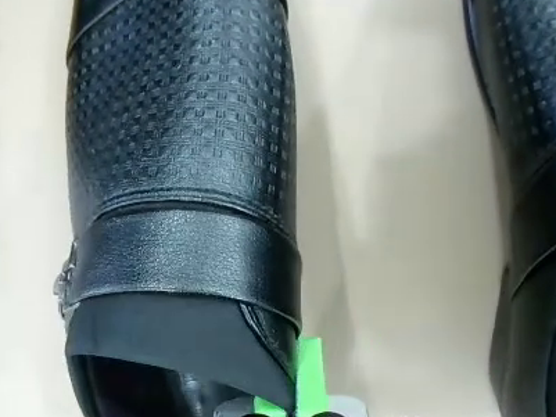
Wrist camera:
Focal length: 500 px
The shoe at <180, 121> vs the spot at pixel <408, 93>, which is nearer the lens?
The shoe at <180, 121>
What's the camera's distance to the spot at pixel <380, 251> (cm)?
20.6 centimeters
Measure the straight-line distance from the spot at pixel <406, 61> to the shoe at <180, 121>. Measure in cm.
9.8 centimeters
